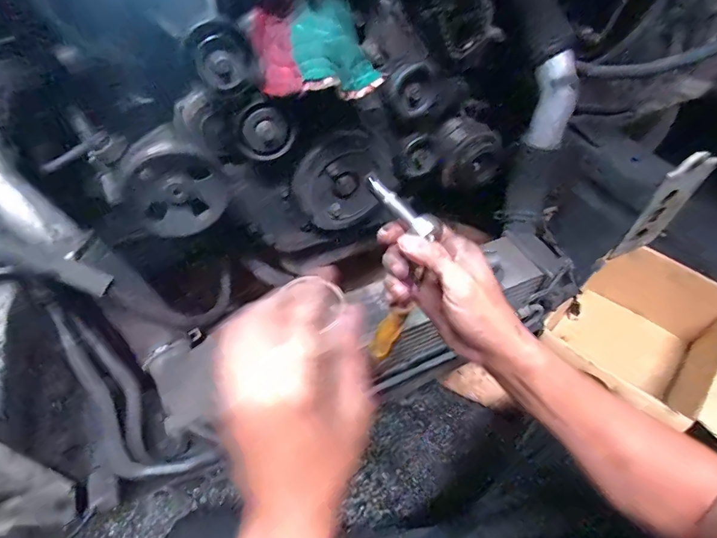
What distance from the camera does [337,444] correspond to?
246mm

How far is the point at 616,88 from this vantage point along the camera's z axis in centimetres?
75.0

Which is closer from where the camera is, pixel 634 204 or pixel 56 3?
pixel 56 3

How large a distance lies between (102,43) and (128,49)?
31 mm

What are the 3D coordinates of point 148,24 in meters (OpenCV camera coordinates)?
(-0.285, -0.332, 0.551)

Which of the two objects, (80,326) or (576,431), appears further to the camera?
(80,326)

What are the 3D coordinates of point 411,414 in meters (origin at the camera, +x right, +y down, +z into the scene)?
(0.119, 0.327, 0.907)

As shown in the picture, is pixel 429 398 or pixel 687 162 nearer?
pixel 687 162

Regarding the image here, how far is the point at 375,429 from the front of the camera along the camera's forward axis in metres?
0.890

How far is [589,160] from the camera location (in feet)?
2.263

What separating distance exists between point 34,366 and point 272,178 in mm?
350

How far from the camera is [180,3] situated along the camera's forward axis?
52.5cm

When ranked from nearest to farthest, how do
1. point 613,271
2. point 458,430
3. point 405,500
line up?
point 405,500 < point 458,430 < point 613,271

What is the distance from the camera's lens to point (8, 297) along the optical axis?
428 millimetres

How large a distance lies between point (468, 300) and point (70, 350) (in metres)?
0.465

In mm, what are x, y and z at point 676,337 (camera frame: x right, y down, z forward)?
(861, 185, 1090)

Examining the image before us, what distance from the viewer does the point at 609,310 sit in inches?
44.85

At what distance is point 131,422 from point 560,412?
477 mm

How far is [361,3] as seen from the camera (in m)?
0.501

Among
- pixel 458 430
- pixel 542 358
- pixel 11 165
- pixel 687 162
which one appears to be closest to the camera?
pixel 542 358

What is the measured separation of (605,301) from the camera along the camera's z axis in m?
1.132

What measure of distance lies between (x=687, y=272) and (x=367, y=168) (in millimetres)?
917

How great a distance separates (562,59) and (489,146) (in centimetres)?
16.7
